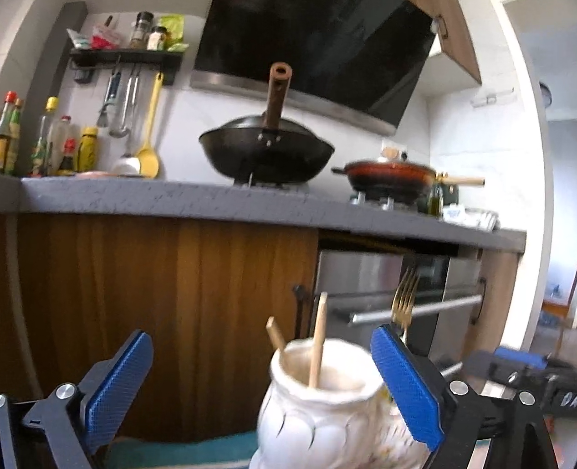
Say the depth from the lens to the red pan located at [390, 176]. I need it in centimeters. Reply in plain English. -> The distance from the camera to the red pan located at [390, 176] comes out to 80.4 centimeters.
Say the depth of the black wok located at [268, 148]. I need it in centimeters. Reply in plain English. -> The distance from the camera to the black wok located at [268, 148] comes out to 60.1 centimeters.
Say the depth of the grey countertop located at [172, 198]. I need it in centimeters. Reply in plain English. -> The distance from the camera to the grey countertop located at [172, 198] comes out to 32.8 centimeters.
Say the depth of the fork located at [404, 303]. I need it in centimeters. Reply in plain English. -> The distance from the camera to the fork located at [404, 303] comes out to 28.8 centimeters.
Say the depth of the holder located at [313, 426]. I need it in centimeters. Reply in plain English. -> The distance from the camera to the holder located at [313, 426] comes out to 15.4 centimeters.
